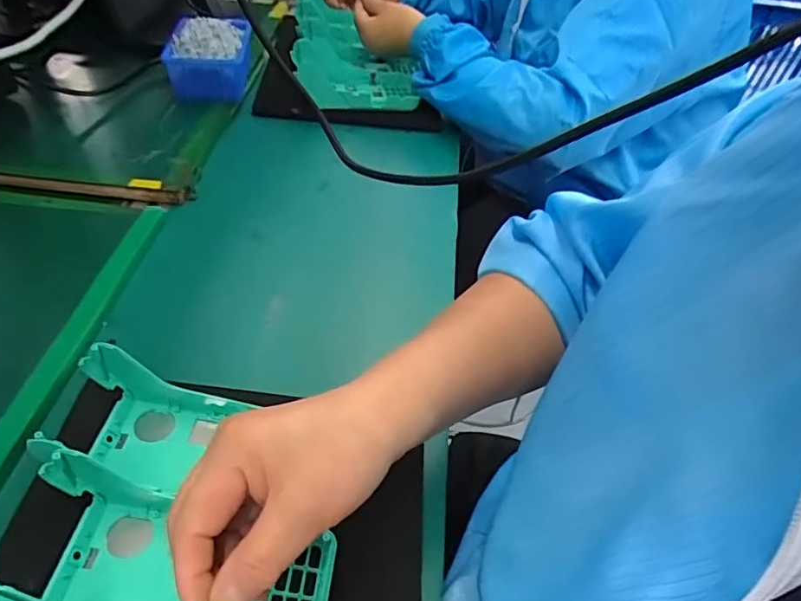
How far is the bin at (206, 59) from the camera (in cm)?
74.3
